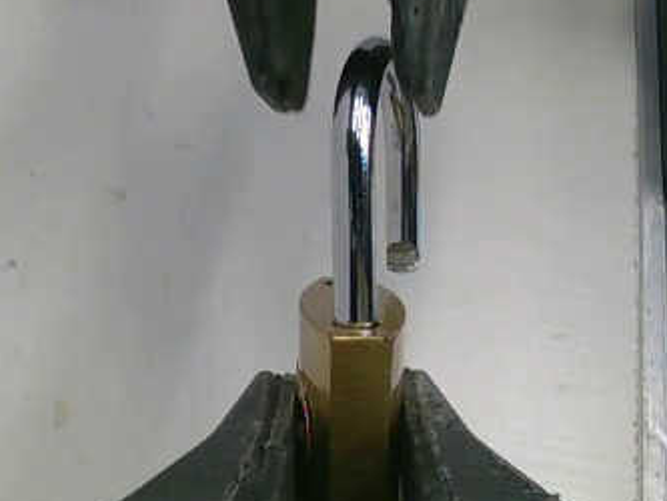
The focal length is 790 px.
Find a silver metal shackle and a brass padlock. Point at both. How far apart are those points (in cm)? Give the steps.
Silver metal shackle: at (371, 97), depth: about 11.6 cm
Brass padlock: at (353, 319), depth: about 11.3 cm
Difference across the image: about 3.3 cm
Depth difference = 11.6 - 11.3 = 0.3 cm
Total distance = sqrt(difference across the image^2 + depth difference^2) = sqrt(3.3^2 + 0.3^2) = 3.3 cm
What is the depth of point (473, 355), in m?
0.260
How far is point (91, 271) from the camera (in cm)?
26.3
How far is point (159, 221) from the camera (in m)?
0.273
